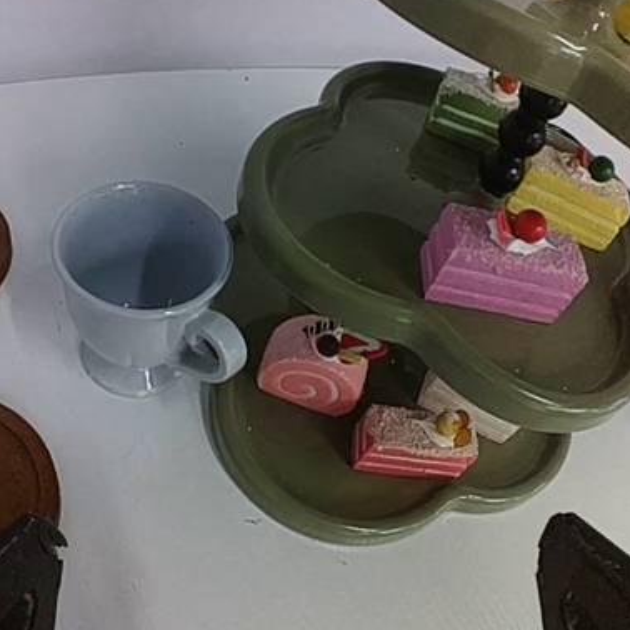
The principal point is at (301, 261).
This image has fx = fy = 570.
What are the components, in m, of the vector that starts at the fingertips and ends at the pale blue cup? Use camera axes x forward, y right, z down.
(0.220, -0.090, -0.042)
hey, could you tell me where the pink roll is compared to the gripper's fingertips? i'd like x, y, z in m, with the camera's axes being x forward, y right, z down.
(0.208, 0.007, 0.004)
